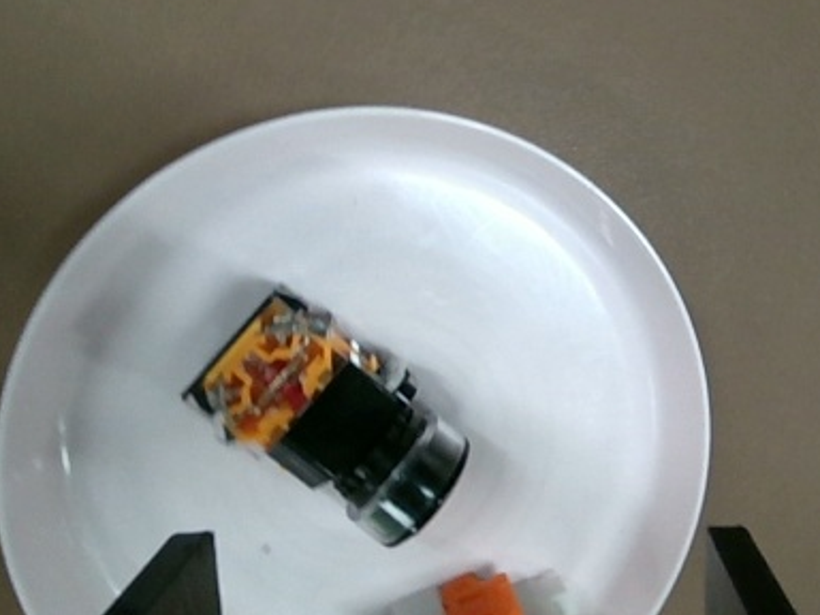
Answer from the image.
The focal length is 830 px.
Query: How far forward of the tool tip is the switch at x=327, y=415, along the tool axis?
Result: 4 cm
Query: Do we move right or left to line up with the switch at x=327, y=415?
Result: left
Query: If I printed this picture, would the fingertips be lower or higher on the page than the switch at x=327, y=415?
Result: lower
